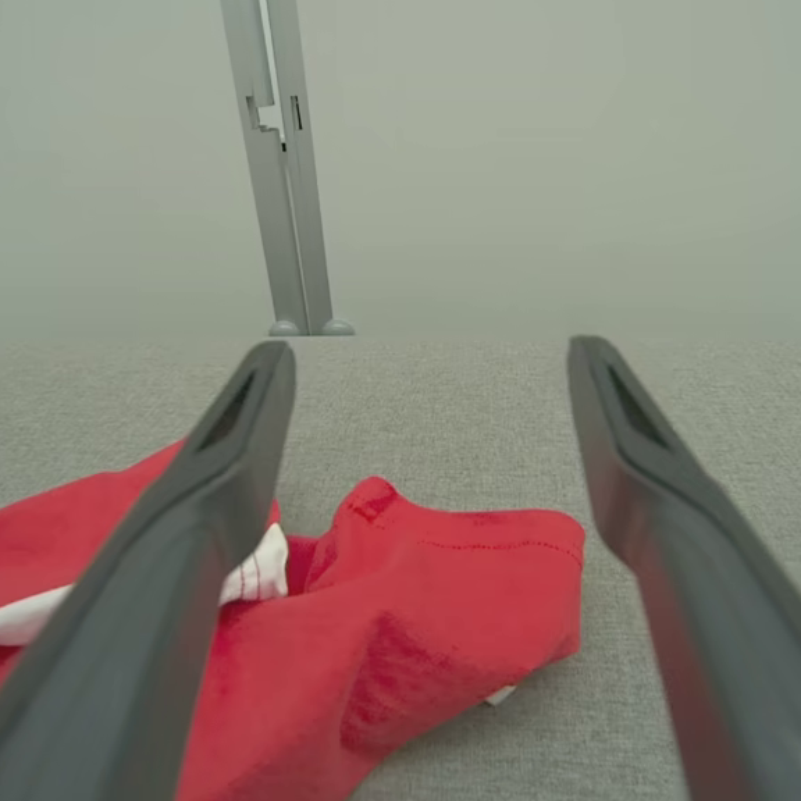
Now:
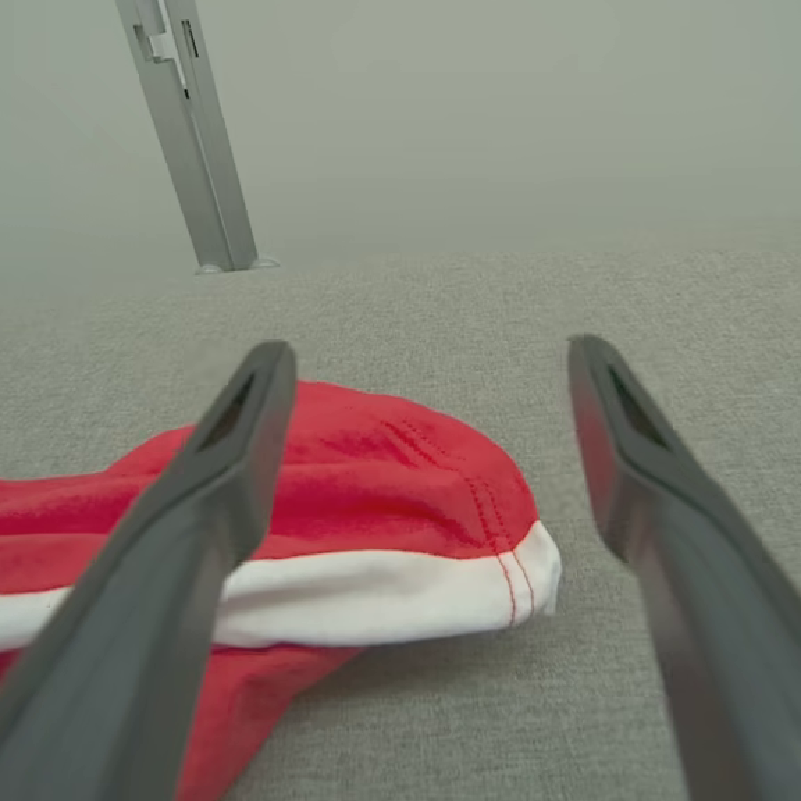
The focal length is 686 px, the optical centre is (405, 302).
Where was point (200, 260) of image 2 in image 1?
[277, 315]
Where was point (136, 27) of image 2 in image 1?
[248, 97]
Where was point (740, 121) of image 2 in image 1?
out of view
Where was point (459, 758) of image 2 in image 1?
out of view
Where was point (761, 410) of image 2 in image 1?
out of view
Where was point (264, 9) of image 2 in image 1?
[366, 89]
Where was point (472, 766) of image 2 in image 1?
out of view
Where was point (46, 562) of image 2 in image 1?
hidden
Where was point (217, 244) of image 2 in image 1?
[294, 301]
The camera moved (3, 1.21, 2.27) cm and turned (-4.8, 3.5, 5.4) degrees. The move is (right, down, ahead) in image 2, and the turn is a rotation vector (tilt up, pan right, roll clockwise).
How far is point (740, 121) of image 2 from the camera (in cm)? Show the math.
Same point in image 1: out of view, so can't triangulate
Depth by eye ≈ 70.7 cm
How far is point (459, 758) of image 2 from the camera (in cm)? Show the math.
Same point in image 1: out of view, so can't triangulate
Depth by eye ≈ 18.2 cm
